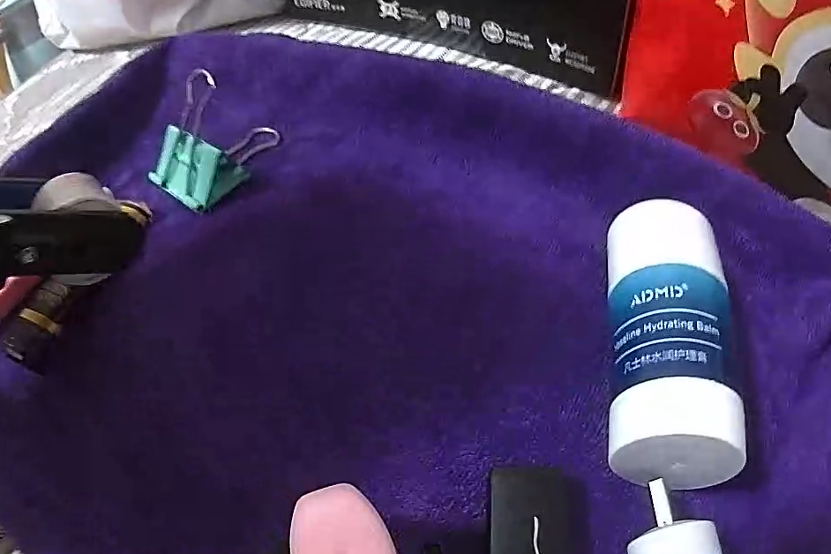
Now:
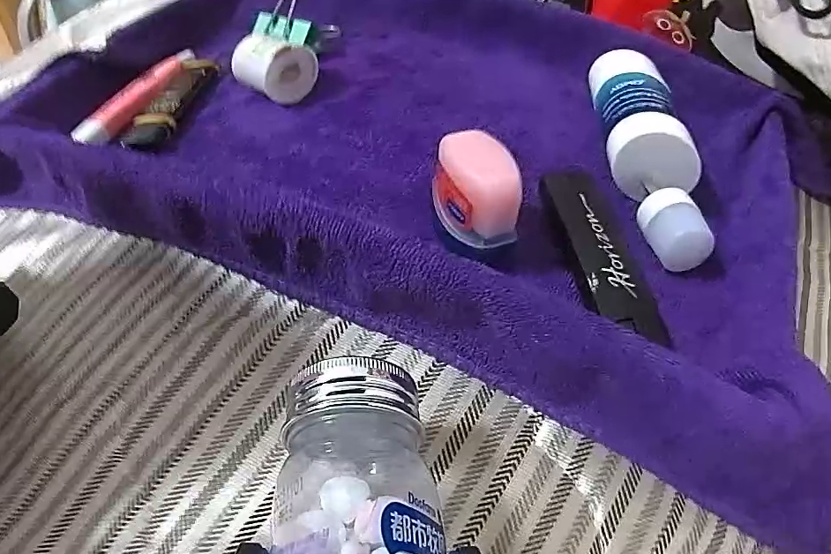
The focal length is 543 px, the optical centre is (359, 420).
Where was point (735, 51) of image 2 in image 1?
[819, 157]
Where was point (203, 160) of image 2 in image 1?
[82, 391]
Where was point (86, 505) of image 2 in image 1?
out of view
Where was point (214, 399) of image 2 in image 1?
out of view
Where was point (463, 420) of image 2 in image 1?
out of view
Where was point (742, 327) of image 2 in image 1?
out of view
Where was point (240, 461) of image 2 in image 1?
out of view
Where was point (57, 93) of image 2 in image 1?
out of view
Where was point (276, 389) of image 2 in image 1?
out of view
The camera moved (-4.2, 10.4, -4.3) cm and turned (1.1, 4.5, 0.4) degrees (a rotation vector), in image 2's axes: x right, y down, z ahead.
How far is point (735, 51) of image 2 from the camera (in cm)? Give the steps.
Match in image 1: (819, 157)
Lens distortion: too large to triangulate
Depth by eye ≈ 19.6 cm
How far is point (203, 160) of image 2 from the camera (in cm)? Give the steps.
Match in image 1: (82, 391)
Lens distortion: too large to triangulate
Depth by eye ≈ 20.4 cm
